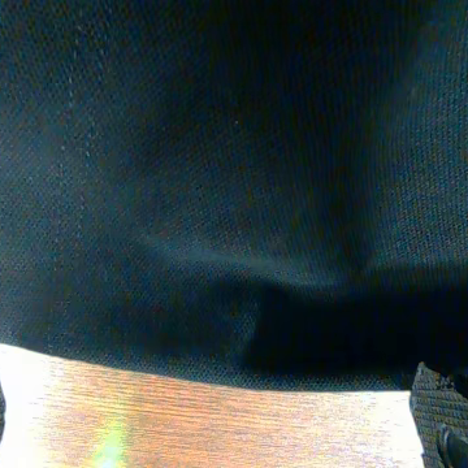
### find the forward offset of the black fabric at pixel column 308, row 180 from the fingertips along the gripper's axis
0.014 metres

### Sideways move to line up with the black fabric at pixel column 308, row 180, please.
right by 0.021 metres

### Please tell me how far I should go up or down in the end effector's frame to center on the black fabric at pixel column 308, row 180.
up by 0.044 metres

